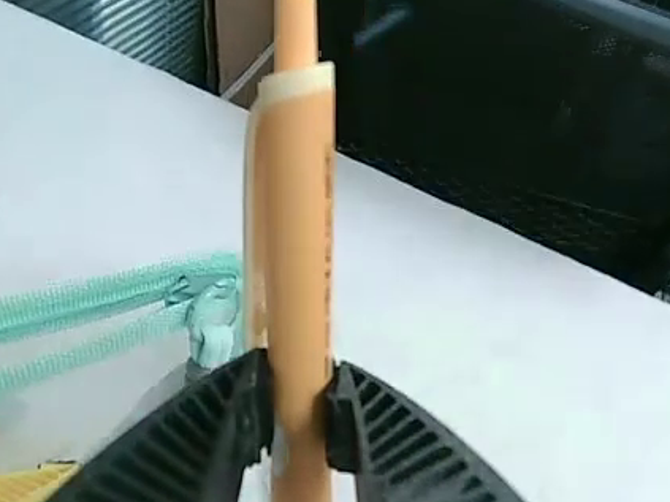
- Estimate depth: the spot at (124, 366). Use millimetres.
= 456
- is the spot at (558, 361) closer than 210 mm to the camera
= No
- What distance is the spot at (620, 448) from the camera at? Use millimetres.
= 479
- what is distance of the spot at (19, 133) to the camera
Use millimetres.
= 580
